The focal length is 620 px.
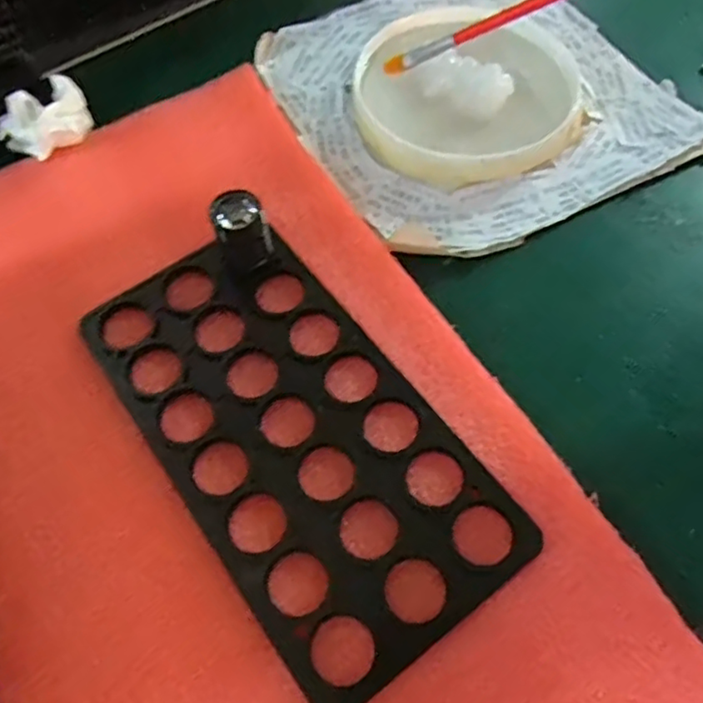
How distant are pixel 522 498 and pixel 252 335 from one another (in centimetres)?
13.2

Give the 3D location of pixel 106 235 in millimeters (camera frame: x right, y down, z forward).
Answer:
(-121, -57, 305)

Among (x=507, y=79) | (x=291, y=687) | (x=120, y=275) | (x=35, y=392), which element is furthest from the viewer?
(x=507, y=79)

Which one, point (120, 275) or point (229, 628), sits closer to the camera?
point (229, 628)

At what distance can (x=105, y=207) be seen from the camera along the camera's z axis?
314 mm

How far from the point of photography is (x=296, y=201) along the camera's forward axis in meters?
0.311

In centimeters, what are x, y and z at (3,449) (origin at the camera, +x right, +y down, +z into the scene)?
(-14.3, 4.0, 25.4)

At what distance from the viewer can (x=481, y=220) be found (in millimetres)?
314

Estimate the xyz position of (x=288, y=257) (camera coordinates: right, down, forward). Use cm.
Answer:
(-3.0, -4.4, 29.2)

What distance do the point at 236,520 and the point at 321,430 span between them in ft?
0.159

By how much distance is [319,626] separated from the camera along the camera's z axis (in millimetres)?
219

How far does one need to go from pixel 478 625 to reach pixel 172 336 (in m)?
0.171

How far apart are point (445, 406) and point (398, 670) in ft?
0.331

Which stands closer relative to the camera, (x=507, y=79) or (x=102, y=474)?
(x=102, y=474)

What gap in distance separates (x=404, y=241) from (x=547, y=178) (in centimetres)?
8.7

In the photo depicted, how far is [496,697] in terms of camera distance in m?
0.210

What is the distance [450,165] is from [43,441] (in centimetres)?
22.8

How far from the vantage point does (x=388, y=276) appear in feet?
0.946

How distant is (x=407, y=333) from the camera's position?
27.3 centimetres

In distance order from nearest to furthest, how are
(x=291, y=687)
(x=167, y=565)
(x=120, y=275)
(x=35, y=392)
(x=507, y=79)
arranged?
(x=291, y=687)
(x=167, y=565)
(x=35, y=392)
(x=120, y=275)
(x=507, y=79)

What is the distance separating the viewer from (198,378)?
26.5 centimetres

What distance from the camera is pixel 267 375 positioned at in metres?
0.266
